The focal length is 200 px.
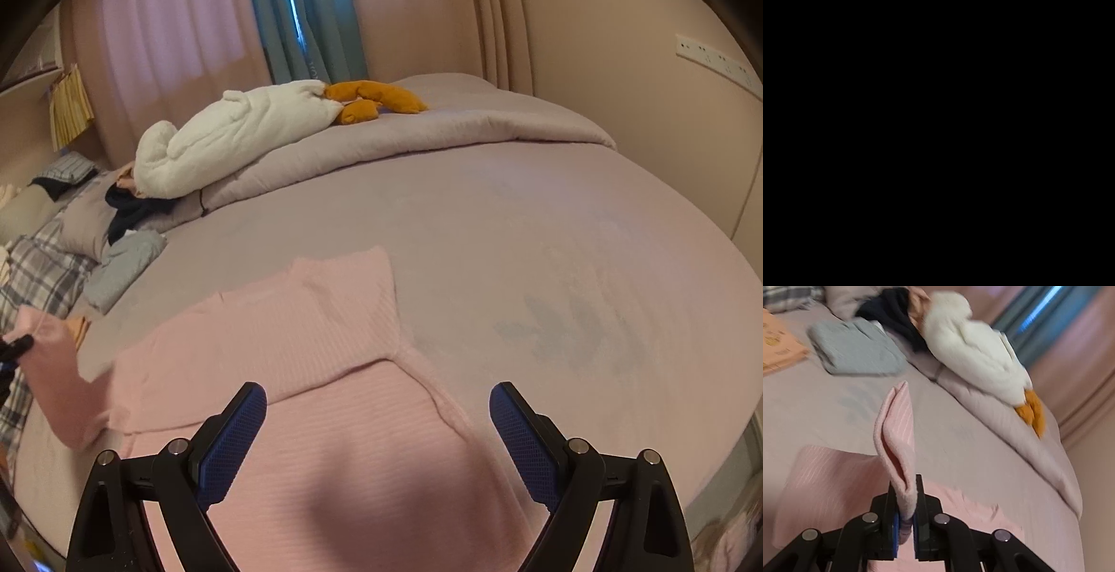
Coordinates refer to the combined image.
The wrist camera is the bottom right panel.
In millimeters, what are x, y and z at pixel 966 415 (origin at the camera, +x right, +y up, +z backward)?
(88, 42, -612)

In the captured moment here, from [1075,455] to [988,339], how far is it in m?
1.542

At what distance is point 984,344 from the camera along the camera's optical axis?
0.529 metres

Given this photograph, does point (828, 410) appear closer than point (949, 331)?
Yes

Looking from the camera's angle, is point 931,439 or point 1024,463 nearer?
point 931,439

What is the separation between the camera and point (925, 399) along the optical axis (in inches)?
20.41

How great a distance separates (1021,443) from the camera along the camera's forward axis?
67.0 cm

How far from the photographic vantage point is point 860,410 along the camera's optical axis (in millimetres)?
342

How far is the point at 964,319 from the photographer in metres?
0.503

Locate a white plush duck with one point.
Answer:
(975, 350)

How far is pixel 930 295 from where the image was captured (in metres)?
0.514

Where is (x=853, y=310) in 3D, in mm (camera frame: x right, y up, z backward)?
(-256, 381, -493)

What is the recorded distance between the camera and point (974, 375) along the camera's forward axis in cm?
56.5

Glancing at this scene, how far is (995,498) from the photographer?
44.2cm

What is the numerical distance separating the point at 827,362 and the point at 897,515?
380 millimetres

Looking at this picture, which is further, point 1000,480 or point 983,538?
point 1000,480

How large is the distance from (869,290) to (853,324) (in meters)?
0.246

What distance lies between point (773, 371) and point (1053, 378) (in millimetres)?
1594
